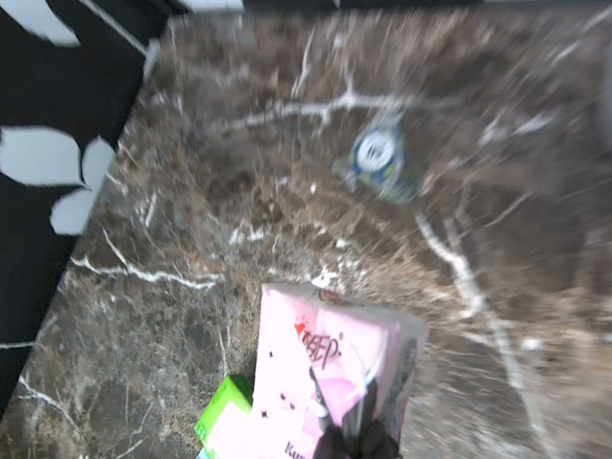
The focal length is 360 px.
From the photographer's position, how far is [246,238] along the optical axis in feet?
1.208

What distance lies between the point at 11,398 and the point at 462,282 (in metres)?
0.648

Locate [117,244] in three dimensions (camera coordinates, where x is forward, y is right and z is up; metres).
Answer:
(0.487, -0.233, -0.019)

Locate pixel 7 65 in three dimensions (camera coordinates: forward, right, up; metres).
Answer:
(0.480, -0.350, 0.181)

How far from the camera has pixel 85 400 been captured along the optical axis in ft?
1.442

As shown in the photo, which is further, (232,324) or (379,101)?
(232,324)

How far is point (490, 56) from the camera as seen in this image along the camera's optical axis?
275 mm

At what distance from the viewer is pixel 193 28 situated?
1.714 ft

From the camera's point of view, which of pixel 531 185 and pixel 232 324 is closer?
pixel 531 185

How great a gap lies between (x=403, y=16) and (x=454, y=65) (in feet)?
0.254

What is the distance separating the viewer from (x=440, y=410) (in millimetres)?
231

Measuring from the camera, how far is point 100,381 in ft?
1.423

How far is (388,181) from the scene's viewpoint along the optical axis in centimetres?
24.5

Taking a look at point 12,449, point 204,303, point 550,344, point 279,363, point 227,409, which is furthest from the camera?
point 12,449

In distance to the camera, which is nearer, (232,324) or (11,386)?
(232,324)

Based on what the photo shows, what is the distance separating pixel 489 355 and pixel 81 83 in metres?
0.585

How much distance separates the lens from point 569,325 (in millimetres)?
203

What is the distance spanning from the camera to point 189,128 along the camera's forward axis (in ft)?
1.535

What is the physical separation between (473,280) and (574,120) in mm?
124

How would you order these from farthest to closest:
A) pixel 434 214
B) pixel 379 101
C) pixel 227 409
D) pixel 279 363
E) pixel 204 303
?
pixel 204 303 → pixel 379 101 → pixel 227 409 → pixel 434 214 → pixel 279 363

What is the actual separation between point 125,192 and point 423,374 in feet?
1.428

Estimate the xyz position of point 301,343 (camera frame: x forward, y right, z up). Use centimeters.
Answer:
(10.1, -0.1, -3.0)

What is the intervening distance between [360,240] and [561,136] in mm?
161
